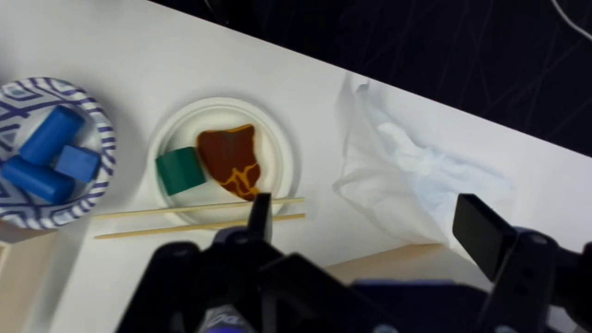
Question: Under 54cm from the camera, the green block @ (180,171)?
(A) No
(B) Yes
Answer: B

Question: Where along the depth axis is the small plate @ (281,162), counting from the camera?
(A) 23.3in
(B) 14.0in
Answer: B

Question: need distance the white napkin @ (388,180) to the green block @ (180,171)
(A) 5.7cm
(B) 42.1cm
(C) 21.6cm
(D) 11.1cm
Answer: C

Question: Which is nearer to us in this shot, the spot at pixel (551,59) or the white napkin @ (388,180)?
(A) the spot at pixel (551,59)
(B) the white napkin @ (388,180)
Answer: B

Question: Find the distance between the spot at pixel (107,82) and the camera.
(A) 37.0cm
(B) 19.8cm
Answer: A

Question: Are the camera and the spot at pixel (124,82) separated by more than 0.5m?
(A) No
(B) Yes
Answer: A

